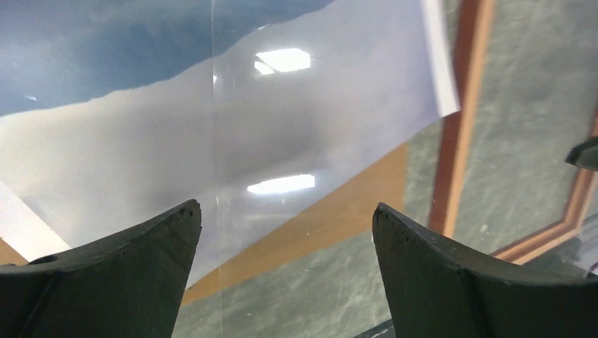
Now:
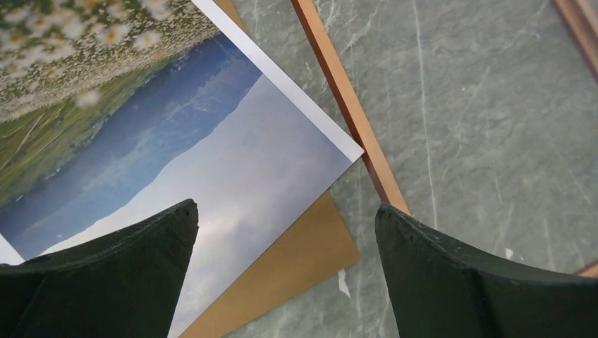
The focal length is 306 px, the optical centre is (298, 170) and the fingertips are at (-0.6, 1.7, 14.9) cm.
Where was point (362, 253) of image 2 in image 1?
[404, 207]
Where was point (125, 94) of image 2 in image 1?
out of view
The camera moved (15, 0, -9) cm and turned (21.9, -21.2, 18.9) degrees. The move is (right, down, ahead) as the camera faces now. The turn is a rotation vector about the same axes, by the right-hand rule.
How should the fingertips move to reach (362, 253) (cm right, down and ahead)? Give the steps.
In image 1: (404, 207)
Lens distortion: small
Corrected for the turn = (404, 207) rotated by (-21.9, 21.2, -18.9) degrees = (616, 287)
Shift in x = 616 - 362 = 254 px
Pixels from centre = 616 - 298 = 318 px
Depth = (focal length × move right - pixels from centre × move ahead) / shift = (306 × 15 - 318 × (-9)) / 254 = (4590 - (-2862)) / 254 = 7452 / 254 = 29.3 cm
Right of the camera = (x - centre x) × depth / focal length = (362 - 298) × 29.3 / 306 = 6.1 cm
Down from the camera = (y - centre y) × depth / focal length = (253 - 170) × 29.3 / 306 = 7.9 cm
Offset = (right, down, depth) - fingertips = (6.1, 7.9, 29.3) - (-0.6, 1.7, 14.9) = (6.7, 6.2, 14.4) cm
Between the fingers? no
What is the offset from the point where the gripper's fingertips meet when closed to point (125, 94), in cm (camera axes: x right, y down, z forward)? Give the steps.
In image 1: out of view, so can't triangulate
Depth by eye ≈ 28.8 cm
Right of the camera ≈ -16.5 cm
Down from the camera ≈ -7.3 cm
Offset = (right, down, depth) - fingertips = (-16.5, -7.3, 28.8) - (-0.6, 1.7, 14.9) = (-15.9, -9.0, 13.9) cm
Between the fingers? no
